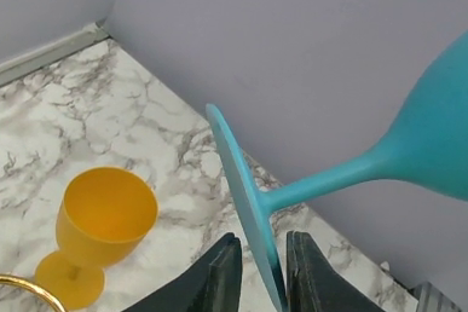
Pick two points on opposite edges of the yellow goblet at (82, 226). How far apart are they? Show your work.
True span ~ 7.3 cm
Endpoints: (59, 209), (123, 258)
Apparent span = sqrt((123 - 59)**2 + (258 - 209)**2) = 81 px
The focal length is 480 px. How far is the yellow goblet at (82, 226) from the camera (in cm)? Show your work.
Depth = focal length * true span / apparent span = 480 * 7.3 / 81 = 43.3 cm
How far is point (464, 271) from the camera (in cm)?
83.6
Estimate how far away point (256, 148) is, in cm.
85.7
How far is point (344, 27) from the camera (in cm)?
68.8
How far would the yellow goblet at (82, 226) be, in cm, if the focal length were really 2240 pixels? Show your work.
Depth = focal length * true span / apparent span = 2240 * 7.3 / 81 = 201.9 cm
